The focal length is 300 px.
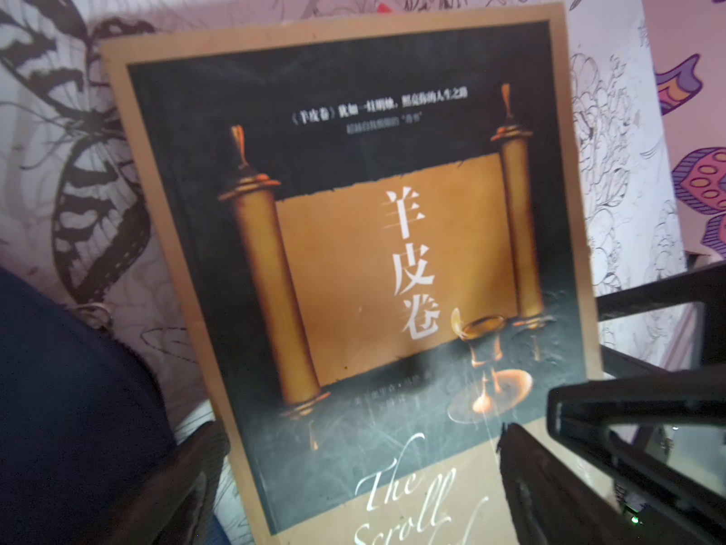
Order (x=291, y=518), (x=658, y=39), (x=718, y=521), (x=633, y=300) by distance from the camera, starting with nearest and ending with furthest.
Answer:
1. (x=718, y=521)
2. (x=291, y=518)
3. (x=633, y=300)
4. (x=658, y=39)

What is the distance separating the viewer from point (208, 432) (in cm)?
8.8

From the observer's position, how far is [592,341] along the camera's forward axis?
0.13m

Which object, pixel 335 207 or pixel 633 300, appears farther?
pixel 633 300

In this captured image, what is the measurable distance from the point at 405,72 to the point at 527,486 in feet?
0.38

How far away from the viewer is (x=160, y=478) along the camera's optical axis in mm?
70

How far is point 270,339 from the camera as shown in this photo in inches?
3.75

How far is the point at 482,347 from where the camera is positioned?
0.12 meters

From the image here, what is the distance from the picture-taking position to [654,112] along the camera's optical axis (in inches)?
10.69

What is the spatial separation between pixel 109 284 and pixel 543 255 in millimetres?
147

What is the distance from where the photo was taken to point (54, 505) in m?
0.08

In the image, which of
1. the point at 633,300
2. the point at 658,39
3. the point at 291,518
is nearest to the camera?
the point at 291,518

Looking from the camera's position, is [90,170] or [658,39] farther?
[658,39]

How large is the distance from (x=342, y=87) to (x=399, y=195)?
35mm

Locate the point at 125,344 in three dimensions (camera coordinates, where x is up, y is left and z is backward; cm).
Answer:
(-2.1, 7.4, -9.5)

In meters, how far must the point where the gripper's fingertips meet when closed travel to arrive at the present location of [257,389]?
0.04

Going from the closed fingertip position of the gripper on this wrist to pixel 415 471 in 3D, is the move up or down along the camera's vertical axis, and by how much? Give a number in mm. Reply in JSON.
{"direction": "down", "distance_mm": 20}

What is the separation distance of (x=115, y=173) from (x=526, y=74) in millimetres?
137

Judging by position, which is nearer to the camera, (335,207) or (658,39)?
(335,207)

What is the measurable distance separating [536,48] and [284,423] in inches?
5.78

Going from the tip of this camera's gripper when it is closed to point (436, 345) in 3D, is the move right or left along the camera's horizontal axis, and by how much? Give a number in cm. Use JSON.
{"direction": "right", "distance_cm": 2.8}

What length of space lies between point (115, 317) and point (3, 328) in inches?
0.89

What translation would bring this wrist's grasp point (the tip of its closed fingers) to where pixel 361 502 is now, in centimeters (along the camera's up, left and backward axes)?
(-2.8, -0.1, -1.6)

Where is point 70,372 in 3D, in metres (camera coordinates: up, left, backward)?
(-0.026, 0.082, -0.085)

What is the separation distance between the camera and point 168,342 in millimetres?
101

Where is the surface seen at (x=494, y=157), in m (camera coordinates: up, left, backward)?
(0.038, -0.046, -0.107)

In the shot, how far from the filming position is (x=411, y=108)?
0.10 meters
